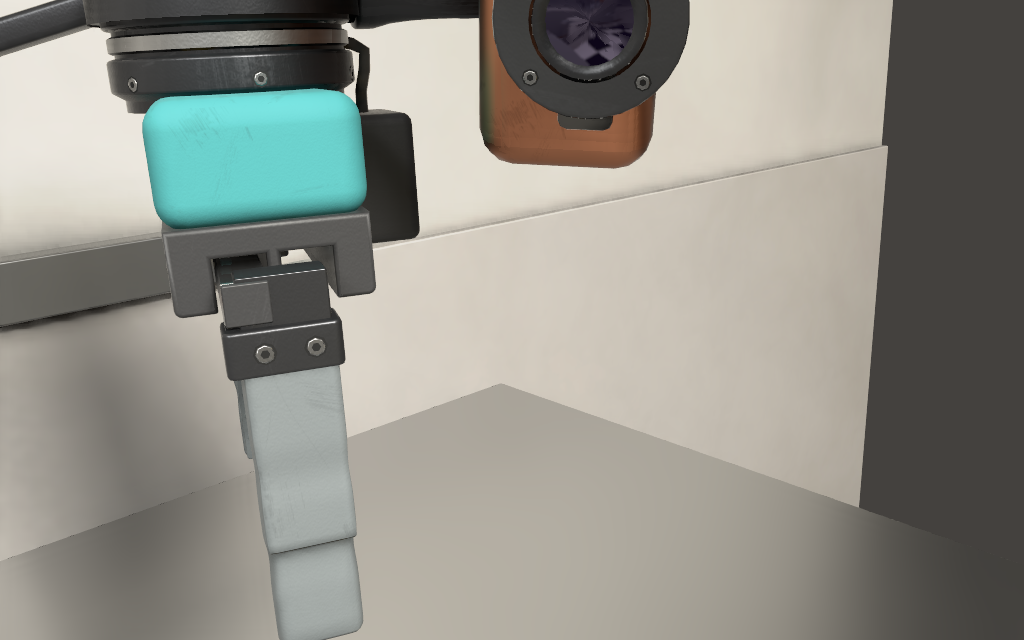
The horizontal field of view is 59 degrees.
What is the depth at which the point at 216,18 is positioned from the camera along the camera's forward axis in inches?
8.33

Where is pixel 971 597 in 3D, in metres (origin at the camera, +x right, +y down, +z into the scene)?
(0.239, 0.144, 0.467)

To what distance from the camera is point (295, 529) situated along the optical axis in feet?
0.69

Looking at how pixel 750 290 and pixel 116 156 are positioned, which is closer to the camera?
pixel 116 156

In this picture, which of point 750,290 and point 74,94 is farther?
point 750,290

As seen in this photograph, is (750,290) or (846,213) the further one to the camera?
(846,213)

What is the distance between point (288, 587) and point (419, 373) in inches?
22.97

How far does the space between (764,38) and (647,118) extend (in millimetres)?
973

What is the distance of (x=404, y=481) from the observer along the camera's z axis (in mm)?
619

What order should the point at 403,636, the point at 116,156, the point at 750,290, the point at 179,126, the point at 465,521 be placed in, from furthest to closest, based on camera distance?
the point at 750,290
the point at 116,156
the point at 465,521
the point at 403,636
the point at 179,126

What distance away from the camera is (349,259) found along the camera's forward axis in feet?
0.70

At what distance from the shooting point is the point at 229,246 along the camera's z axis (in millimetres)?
203

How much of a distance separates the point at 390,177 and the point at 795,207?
3.364 feet

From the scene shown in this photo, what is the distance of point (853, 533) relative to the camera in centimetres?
53.2

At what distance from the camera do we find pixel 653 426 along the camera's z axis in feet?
3.47

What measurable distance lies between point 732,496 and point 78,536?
1.362ft

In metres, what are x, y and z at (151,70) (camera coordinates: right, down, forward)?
(-0.087, -0.060, 0.216)

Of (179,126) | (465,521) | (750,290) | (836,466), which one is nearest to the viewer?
(179,126)

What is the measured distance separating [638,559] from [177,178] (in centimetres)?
38.8

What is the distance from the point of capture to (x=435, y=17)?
0.25m

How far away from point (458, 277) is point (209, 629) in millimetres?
413

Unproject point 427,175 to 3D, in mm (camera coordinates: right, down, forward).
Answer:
(-73, -125, 777)

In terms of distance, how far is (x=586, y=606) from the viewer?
1.547ft
